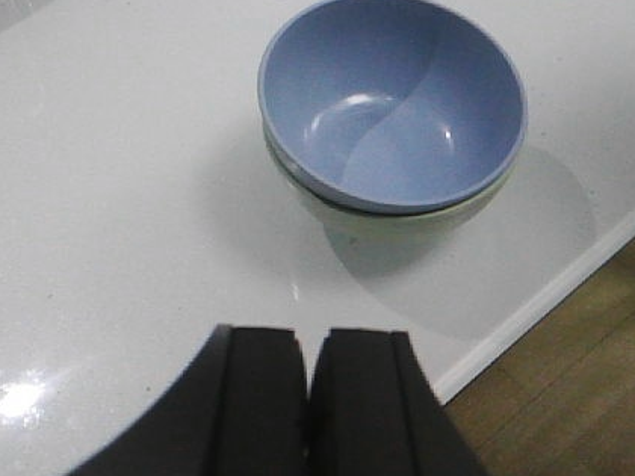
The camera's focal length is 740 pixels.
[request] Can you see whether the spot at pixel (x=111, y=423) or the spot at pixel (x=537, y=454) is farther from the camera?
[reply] the spot at pixel (x=537, y=454)
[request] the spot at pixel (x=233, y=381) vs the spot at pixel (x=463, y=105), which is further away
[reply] the spot at pixel (x=463, y=105)
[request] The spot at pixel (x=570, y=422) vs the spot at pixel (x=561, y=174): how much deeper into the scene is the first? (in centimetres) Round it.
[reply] 68 cm
